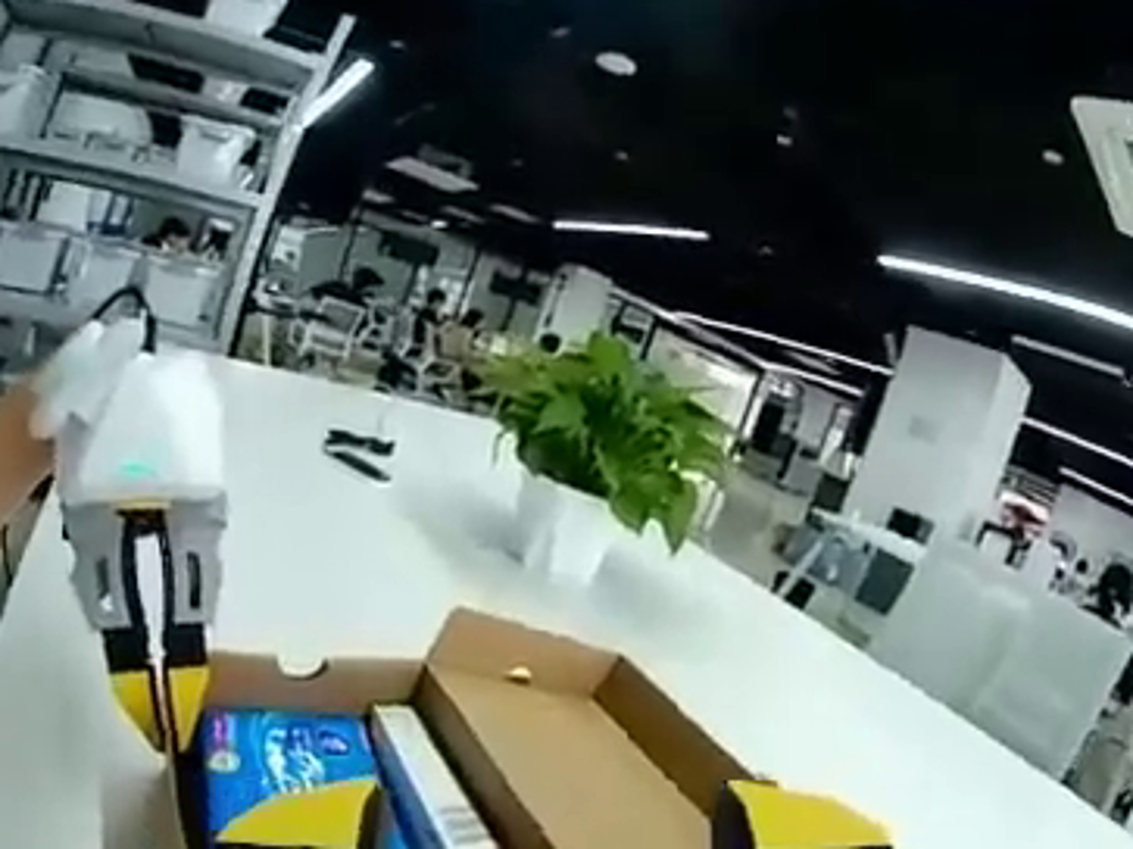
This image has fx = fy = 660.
**From the image, estimate how long the plant really is. [metres]**
about 0.327 m

**How wide must the gripper open to fit around the plant? [metres]**
about 0.185 m

**what depth is the plant at
[metres]**
about 0.830 m

